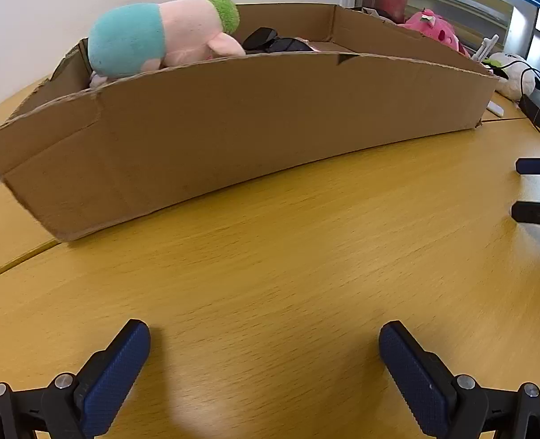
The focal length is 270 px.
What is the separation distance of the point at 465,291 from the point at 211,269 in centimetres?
14.0

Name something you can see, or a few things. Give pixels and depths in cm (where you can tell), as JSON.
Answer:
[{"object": "shallow cardboard box", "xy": [234, 127], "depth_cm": 12.2}, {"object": "pink plush toy", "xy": [434, 29]}]

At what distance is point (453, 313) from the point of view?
11.3cm

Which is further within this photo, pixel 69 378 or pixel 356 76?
pixel 356 76

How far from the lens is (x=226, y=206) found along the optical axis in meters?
0.16

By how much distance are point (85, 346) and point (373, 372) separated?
13.4cm

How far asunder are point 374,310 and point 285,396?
0.06 meters

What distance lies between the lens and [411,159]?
196 mm

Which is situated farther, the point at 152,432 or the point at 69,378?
the point at 152,432

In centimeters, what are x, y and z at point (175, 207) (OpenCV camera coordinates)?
(-5.6, -0.7, 15.6)

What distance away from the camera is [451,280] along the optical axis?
12.6cm

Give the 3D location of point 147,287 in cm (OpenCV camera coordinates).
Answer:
(-6.1, 3.3, 12.2)

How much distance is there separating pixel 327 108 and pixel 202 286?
111mm

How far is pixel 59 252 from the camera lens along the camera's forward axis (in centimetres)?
13.4

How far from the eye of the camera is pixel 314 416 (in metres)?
0.09

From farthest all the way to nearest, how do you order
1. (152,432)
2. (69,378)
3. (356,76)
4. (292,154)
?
(292,154) → (356,76) → (152,432) → (69,378)

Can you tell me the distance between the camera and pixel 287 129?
138 mm

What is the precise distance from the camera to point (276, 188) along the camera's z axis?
6.60 inches
